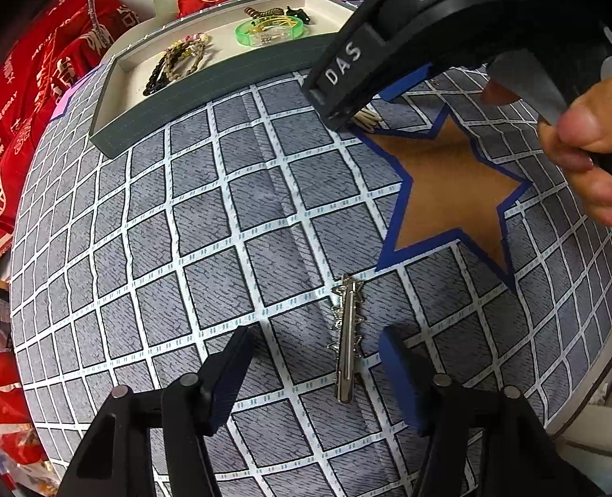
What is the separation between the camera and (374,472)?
0.094m

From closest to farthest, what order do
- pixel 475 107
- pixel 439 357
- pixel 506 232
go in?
pixel 439 357 < pixel 506 232 < pixel 475 107

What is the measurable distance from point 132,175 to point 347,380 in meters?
0.205

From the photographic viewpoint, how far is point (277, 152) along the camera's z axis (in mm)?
154

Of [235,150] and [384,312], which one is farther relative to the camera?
[235,150]

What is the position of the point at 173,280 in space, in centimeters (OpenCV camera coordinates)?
(-7.8, 1.7, 13.1)

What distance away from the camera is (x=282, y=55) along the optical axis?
0.161 m

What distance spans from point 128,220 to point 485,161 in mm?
269

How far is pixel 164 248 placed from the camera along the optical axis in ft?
0.448

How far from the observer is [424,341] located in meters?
0.116

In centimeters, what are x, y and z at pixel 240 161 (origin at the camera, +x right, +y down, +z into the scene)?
(-4.3, -5.6, 15.2)

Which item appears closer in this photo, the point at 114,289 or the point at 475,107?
the point at 114,289

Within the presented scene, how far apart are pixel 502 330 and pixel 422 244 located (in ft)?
0.257

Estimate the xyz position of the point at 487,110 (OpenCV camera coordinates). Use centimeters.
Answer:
(17.6, -14.2, 17.2)

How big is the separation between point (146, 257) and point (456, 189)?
20.6 cm

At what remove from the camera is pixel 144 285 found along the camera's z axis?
5.15 inches

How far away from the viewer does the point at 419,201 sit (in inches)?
5.54

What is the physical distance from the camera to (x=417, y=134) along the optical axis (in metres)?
0.158

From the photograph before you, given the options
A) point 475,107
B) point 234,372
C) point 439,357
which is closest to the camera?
point 234,372

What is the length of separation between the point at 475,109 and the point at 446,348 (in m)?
0.215

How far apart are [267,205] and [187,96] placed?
0.124m

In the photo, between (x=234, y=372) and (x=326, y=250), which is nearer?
(x=234, y=372)

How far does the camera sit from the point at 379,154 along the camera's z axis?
0.152 meters
